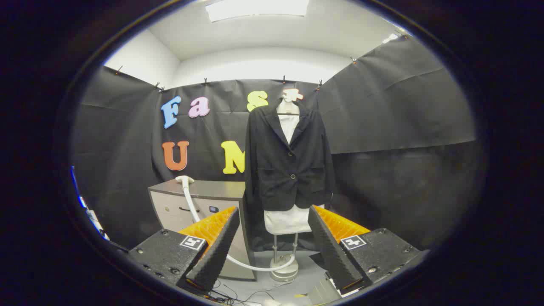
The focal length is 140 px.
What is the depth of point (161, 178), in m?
0.96
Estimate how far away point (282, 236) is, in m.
1.12
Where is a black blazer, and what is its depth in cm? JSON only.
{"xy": [287, 172], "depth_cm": 68.0}
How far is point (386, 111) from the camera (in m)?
0.53
